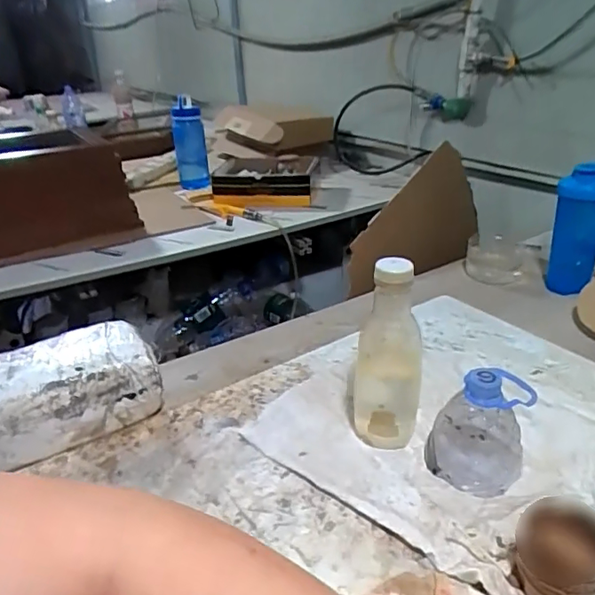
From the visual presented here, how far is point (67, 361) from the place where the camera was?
0.65 meters

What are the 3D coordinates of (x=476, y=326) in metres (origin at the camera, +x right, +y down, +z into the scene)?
(0.294, 0.047, 0.866)

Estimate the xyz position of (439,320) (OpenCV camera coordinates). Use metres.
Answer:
(0.236, 0.038, 0.878)

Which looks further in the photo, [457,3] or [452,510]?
[457,3]

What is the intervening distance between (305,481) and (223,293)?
1.27 metres

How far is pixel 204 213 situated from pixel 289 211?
306 millimetres

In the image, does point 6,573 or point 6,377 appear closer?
point 6,573

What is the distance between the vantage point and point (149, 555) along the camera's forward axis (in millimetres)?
216

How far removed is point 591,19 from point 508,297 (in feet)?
1.71

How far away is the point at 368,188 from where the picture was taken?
1.78m

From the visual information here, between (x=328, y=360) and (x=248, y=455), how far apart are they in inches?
8.52

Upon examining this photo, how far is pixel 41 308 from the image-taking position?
2396 millimetres

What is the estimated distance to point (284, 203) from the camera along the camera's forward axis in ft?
5.39

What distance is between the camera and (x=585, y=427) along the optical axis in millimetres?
610

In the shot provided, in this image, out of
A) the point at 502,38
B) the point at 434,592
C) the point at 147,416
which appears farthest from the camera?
the point at 502,38

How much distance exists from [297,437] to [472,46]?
966mm

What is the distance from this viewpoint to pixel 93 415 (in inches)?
25.45

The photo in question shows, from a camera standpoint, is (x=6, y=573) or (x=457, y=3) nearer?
(x=6, y=573)

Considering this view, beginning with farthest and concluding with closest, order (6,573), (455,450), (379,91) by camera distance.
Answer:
(379,91)
(455,450)
(6,573)

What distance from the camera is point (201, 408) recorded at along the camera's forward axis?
2.339 feet

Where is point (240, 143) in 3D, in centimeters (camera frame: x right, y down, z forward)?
(-25.3, -68.0, 232.4)

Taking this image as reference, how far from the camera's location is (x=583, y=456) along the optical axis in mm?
567

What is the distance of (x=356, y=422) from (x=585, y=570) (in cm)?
28.9
